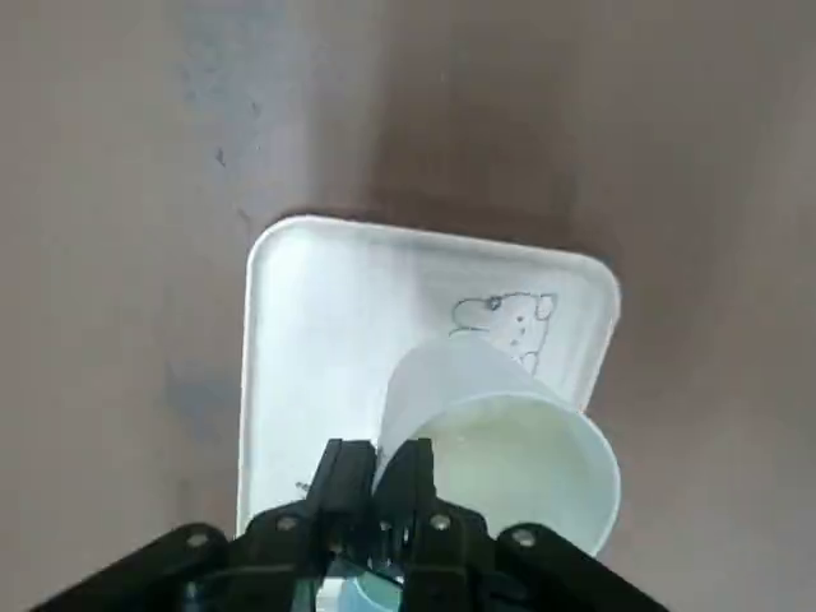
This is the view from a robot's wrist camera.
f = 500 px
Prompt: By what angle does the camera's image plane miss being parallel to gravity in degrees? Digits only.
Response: 67

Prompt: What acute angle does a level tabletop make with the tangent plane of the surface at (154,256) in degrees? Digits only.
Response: 0

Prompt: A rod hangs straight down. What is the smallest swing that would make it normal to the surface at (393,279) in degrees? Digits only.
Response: 1

